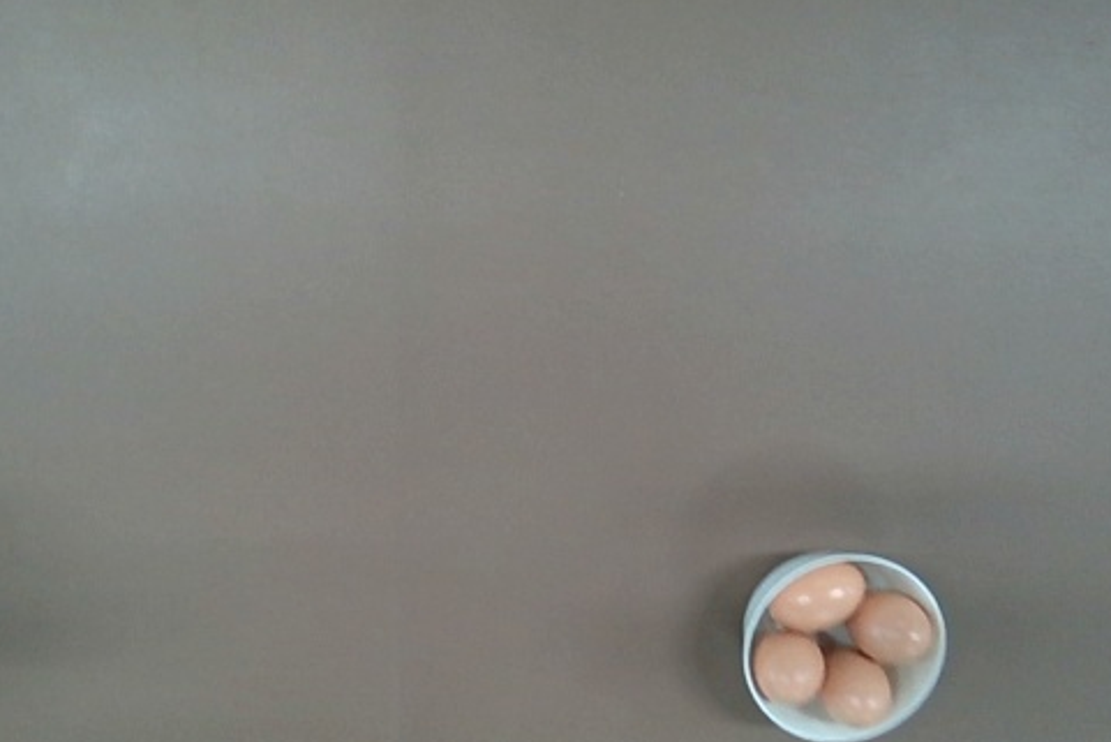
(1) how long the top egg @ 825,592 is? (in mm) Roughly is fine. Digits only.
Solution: 56
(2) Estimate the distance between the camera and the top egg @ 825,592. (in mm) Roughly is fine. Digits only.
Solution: 520
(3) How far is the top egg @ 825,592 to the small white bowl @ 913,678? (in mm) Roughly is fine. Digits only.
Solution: 78
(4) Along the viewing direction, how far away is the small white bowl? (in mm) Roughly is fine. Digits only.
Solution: 531
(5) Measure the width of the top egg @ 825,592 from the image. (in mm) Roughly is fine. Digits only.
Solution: 35
